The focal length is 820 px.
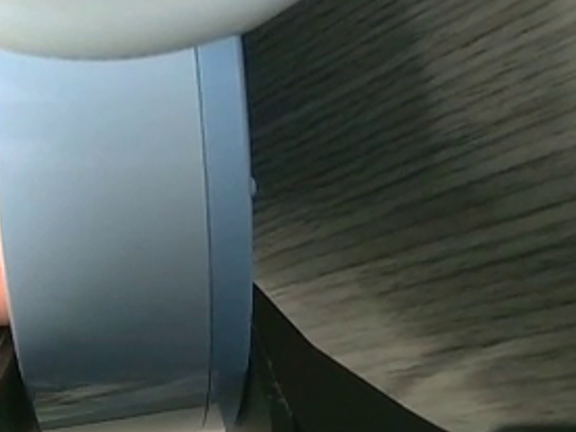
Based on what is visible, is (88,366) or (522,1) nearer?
(88,366)

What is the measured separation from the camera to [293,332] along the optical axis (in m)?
0.117

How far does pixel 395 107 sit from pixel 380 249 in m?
0.026

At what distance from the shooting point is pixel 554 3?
124 mm

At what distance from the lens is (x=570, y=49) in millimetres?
124

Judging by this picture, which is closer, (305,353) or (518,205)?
(305,353)

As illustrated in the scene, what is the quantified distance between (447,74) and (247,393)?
0.061m

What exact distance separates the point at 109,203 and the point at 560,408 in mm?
83

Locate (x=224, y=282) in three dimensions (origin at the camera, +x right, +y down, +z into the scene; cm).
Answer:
(-0.8, 0.8, 9.6)

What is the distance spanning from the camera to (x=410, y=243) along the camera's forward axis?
14.7cm

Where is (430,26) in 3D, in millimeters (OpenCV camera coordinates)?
(23, -31, 137)

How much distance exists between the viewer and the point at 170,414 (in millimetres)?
108

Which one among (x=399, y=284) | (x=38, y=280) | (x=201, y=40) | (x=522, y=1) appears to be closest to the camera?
(x=201, y=40)

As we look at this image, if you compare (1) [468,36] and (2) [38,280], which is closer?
(2) [38,280]

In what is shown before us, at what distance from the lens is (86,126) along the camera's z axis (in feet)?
0.285

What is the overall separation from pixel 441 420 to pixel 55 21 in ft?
0.362

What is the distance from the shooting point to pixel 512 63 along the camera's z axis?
0.130 metres

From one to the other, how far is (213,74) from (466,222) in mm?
66

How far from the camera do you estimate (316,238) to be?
0.160 metres

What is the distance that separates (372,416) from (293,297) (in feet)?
0.260

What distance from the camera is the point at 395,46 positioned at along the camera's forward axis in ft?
0.465

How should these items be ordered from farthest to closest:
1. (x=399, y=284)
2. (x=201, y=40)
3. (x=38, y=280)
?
1. (x=399, y=284)
2. (x=38, y=280)
3. (x=201, y=40)

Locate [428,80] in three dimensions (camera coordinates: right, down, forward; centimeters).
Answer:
(2.3, -2.2, 13.9)
